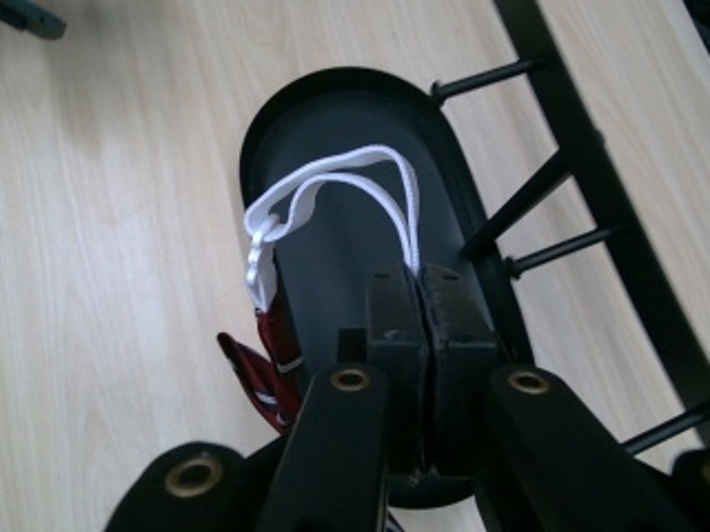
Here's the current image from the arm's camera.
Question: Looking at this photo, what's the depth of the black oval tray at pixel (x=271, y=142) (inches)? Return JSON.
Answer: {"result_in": 14.2}

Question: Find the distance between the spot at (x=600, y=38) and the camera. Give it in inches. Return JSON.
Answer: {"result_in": 15.7}

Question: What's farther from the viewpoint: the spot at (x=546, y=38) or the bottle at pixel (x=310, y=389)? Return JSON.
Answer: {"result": null}

